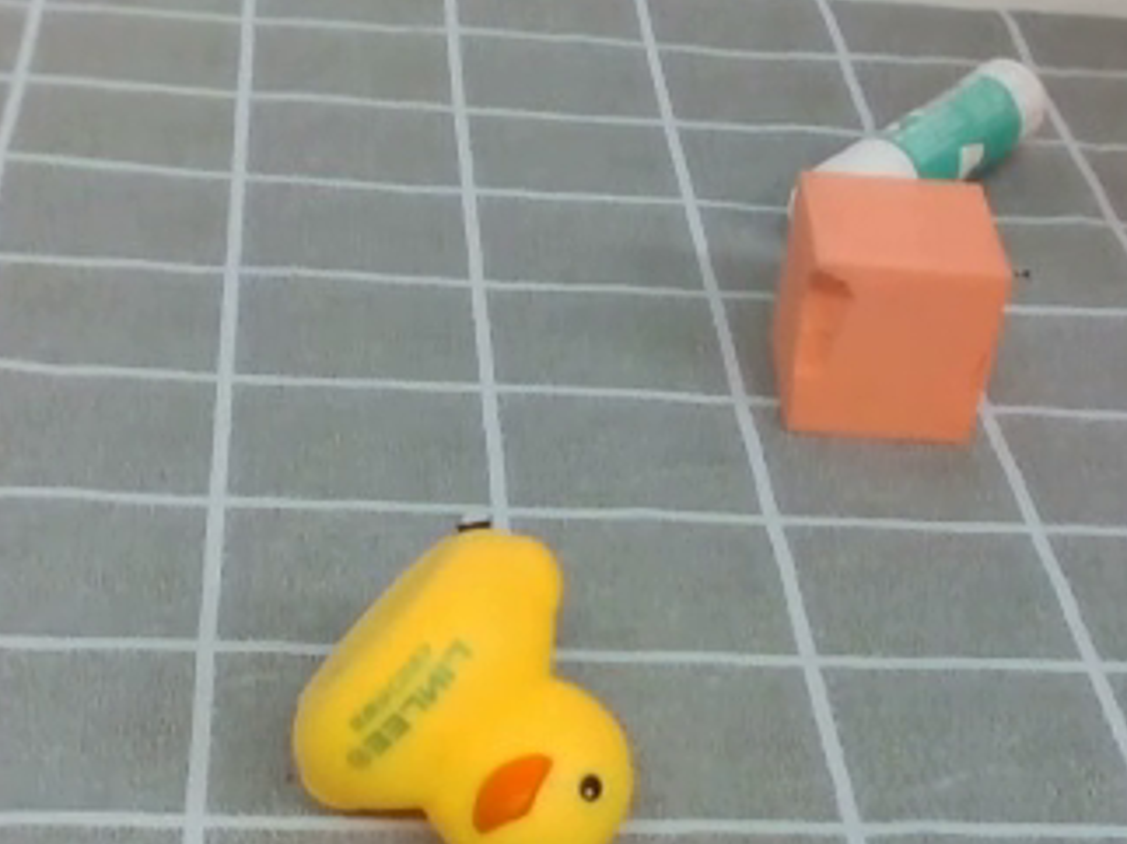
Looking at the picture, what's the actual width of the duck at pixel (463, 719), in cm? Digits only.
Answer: 4.5
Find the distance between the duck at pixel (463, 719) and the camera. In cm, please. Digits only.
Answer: 29.3
